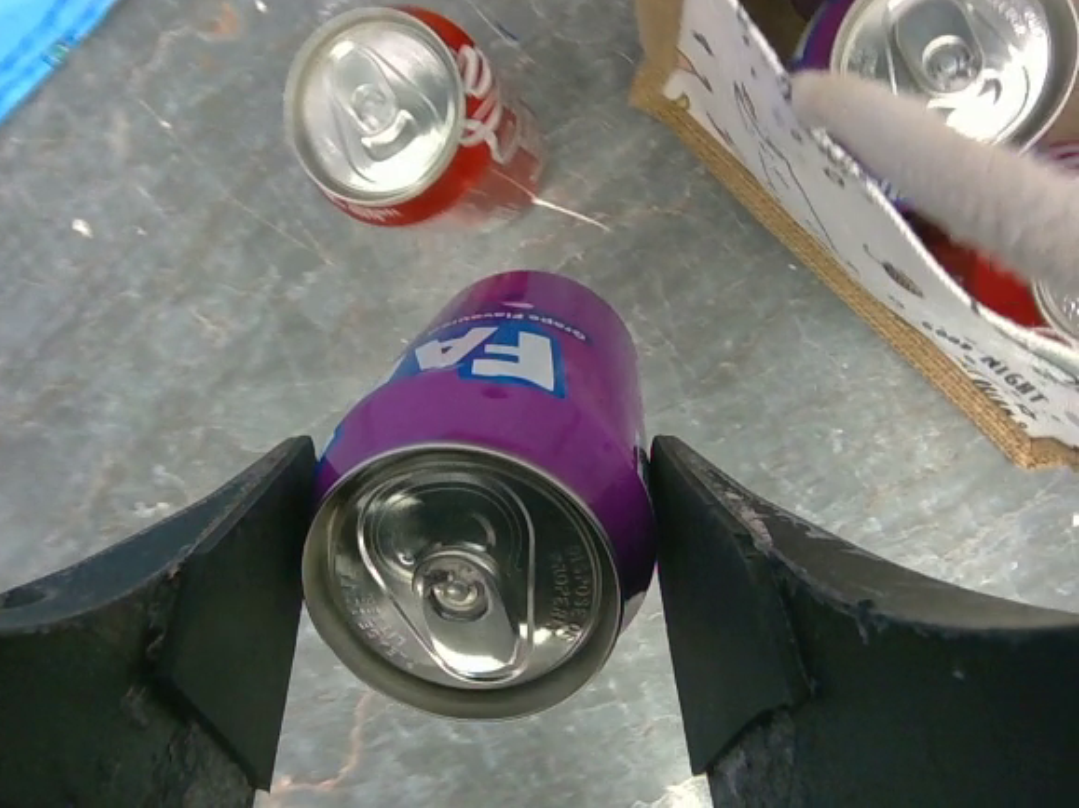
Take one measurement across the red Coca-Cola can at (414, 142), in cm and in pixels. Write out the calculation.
Physical size ≈ 6.0 cm
Endpoints: (405, 7), (420, 223)
Size in pixels = sqrt((420 - 405)^2 + (223 - 7)^2) = 217 px
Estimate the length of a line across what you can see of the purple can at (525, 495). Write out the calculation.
Physical size ≈ 5.5 cm
Endpoints: (317, 495), (647, 495)
Size in pixels = 647 - 317 = 330 px
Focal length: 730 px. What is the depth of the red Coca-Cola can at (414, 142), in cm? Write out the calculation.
Distance from the camera = focal length * physical size / size in pixels = 730 * 6.0 / 217 = 20.2 cm
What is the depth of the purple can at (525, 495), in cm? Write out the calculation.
Distance from the camera = focal length * physical size / size in pixels = 730 * 5.5 / 330 = 12.2 cm
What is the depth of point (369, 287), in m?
0.335
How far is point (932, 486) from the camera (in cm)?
29.3
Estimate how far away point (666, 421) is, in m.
0.313
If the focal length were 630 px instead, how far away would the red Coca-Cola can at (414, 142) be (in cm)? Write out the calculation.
Distance from the camera = focal length * physical size / size in pixels = 630 * 6.0 / 217 = 17.4 cm
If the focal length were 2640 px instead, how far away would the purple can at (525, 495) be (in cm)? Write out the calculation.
Distance from the camera = focal length * physical size / size in pixels = 2640 * 5.5 / 330 = 44.0 cm
